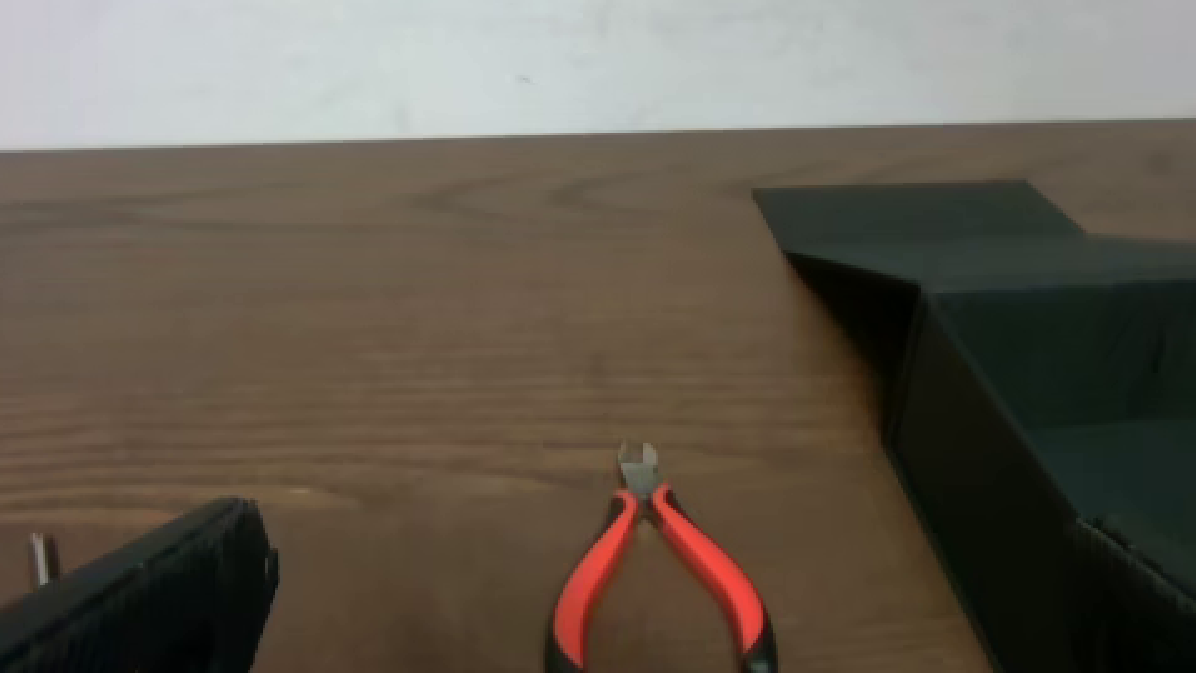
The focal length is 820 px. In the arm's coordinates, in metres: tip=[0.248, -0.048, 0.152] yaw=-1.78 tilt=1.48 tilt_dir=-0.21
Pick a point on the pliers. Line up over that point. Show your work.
Pliers: at (644, 499)
Spot straight below the gripper: below the picture
Error right in the picture: about -0.003 m
Error up in the picture: about 0.158 m
Picture right, in the arm's axes = (cos(yaw), sin(yaw)) = (cos(-1.78), sin(-1.78)) = (-0.208, -0.978)
Picture up, in the arm's axes = (-sin(yaw), cos(yaw)) = (0.978, -0.208)
Move = error right * picture right + error up * picture up = -0.003 * (-0.208, -0.978) + 0.158 * (0.978, -0.208) = (0.155, -0.030) m
New position = tip + move = (0.248, -0.048) + (0.155, -0.030) = (0.403, -0.078) m
Distance to move = sqrt(0.155^2 + (-0.030)^2) = 0.158 m
Already lined up (within 0.02 m)? 0.158 >= 0.02, so no
